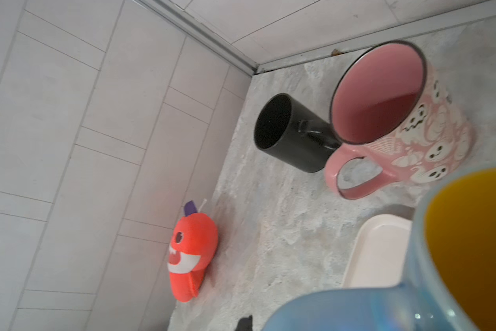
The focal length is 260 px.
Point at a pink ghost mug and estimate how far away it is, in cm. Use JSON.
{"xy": [394, 135], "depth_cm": 20.3}
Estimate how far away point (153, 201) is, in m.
0.66
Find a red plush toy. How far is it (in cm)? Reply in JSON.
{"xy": [194, 236], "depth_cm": 51.8}
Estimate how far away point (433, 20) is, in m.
0.33
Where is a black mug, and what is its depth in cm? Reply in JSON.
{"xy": [294, 135], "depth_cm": 34.7}
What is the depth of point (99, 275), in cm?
61.7
